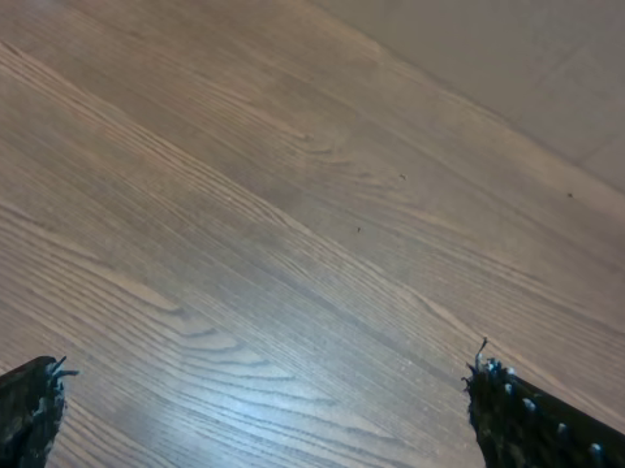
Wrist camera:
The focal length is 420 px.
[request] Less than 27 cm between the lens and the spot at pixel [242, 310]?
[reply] no
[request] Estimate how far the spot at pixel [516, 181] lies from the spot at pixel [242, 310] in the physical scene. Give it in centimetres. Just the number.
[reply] 46.6
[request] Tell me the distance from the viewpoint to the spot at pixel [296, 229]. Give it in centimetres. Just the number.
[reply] 49.7
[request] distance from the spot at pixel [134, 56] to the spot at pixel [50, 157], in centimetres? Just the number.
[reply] 18.2
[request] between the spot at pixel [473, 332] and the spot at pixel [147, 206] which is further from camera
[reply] spot at pixel [473, 332]
